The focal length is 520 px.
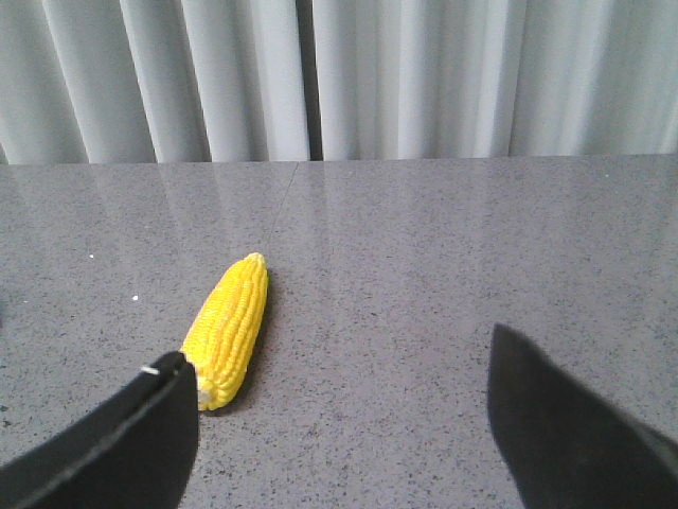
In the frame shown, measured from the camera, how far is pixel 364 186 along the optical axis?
694mm

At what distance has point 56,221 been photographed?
65.5 cm

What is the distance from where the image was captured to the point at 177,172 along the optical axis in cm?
76.9

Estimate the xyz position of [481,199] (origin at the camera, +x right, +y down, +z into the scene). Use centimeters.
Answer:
(17.9, -5.2, 64.0)

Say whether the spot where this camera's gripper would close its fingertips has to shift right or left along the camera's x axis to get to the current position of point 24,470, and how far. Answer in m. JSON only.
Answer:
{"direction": "left", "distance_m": 0.045}

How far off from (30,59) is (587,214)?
779 millimetres

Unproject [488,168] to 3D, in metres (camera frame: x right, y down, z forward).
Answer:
(0.211, -0.102, 0.719)

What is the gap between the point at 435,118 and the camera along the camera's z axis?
0.754 m

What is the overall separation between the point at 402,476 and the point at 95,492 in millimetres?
288

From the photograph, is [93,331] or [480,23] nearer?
[93,331]

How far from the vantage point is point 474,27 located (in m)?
0.677

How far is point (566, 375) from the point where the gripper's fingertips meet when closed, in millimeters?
45

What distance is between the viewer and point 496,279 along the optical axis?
0.499 meters

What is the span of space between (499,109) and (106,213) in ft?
1.772

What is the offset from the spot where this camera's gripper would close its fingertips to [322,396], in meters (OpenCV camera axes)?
(-0.013, 0.082, 0.270)

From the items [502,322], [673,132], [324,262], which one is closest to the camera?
[502,322]

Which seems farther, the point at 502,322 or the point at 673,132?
the point at 673,132

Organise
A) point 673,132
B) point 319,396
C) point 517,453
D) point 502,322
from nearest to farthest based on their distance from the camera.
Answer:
1. point 517,453
2. point 319,396
3. point 502,322
4. point 673,132

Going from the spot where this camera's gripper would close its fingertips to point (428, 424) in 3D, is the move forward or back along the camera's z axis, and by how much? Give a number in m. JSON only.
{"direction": "forward", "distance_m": 0.243}

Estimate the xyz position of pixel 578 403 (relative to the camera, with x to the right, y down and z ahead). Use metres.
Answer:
(0.039, 0.026, 0.085)

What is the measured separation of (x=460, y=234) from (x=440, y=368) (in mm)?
208

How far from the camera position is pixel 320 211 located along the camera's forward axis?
0.639 meters

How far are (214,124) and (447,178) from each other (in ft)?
1.150

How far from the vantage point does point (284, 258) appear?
55.2 cm

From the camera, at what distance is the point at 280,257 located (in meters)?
0.555

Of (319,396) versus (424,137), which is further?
(424,137)

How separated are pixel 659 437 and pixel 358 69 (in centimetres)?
70.8
